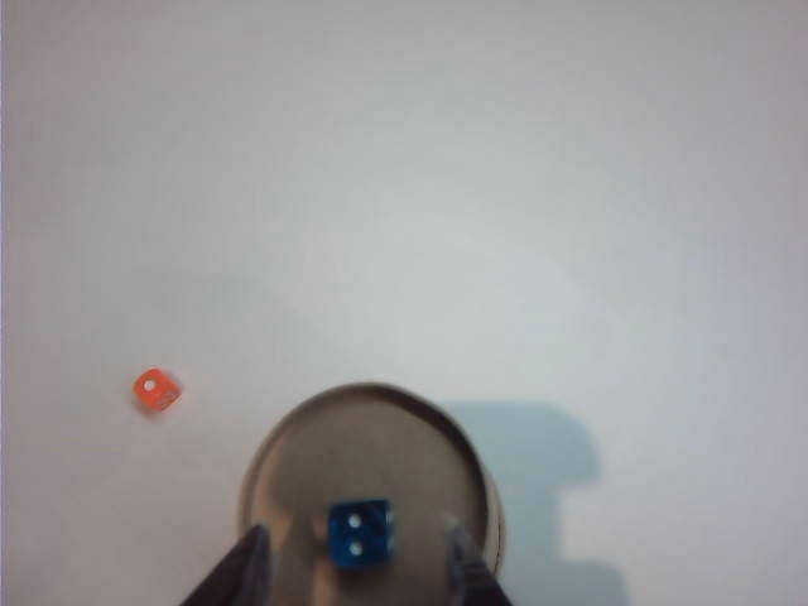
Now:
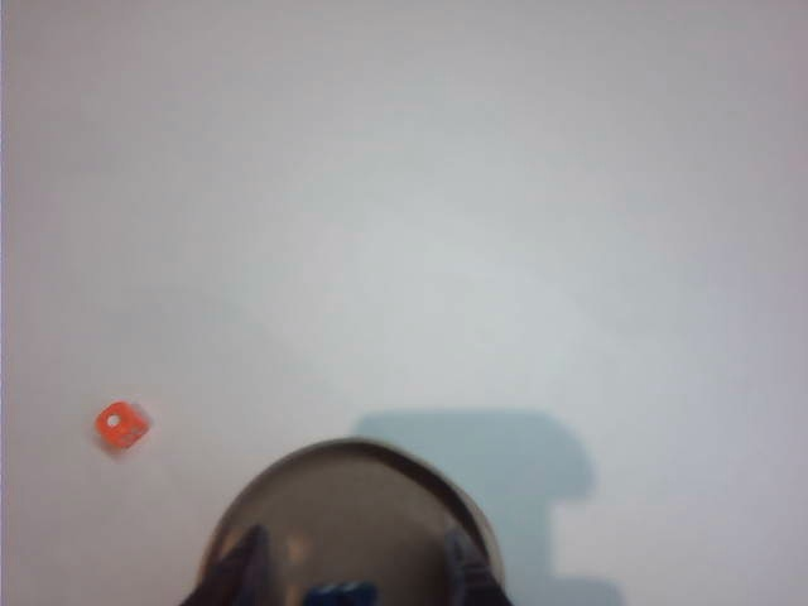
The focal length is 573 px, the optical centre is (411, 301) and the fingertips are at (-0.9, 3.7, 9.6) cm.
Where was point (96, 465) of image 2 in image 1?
[134, 425]
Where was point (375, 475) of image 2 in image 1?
[391, 416]
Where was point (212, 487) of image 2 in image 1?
[240, 443]
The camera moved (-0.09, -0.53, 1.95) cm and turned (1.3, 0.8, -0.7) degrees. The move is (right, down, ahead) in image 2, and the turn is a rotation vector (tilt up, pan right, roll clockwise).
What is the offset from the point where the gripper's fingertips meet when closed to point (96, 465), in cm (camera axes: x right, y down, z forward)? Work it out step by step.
Same point in image 1: (134, 425)
Lens distortion: small
Without the rotation = (134, 425) rotated by (-1.3, -0.8, 0.7) degrees = (121, 436)
Parallax in y = 436 - 465 = -29 px
Pixels from centre = 436 - 301 = 135 px
Depth = (focal length * move down - pixels from centre * move ahead) / parallax = (573 * (-0.53) - 135 * 1.95) / (-29) = (-303.69 - 263.25) / (-29) = -566.94 / (-29) = 19.5 cm
Right of the camera = (x - centre x) * depth / focal length = (96 - 411) * 19.5 / 573 = -10.7 cm
Down from the camera = (y - centre y) * depth / focal length = (465 - 301) * 19.5 / 573 = 5.6 cm
Offset = (right, down, depth) - fingertips = (-10.7, 5.6, 19.5) - (-0.9, 3.7, 9.6) = (-9.8, 1.9, 9.9) cm
Between the fingers? no
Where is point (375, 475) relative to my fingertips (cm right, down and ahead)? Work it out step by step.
Same point in image 1: (391, 416)
Lens distortion: small
Without the rotation = (391, 416) rotated by (-1.3, -0.8, 0.7) degrees = (381, 429)
Parallax in y = 429 - 475 = -46 px
Pixels from centre = 429 - 301 = 128 px
Depth = (focal length * move down - pixels from centre * move ahead) / parallax = (573 * (-0.53) - 128 * 1.95) / (-46) = (-303.69 - 249.6) / (-46) = -553.29 / (-46) = 12.0 cm
Right of the camera = (x - centre x) * depth / focal length = (375 - 411) * 12.0 / 573 = -0.8 cm
Down from the camera = (y - centre y) * depth / focal length = (475 - 301) * 12.0 / 573 = 3.6 cm
Offset = (right, down, depth) - fingertips = (-0.8, 3.6, 12.0) - (-0.9, 3.7, 9.6) = (0.1, -0.1, 2.4) cm
Between the fingers? no
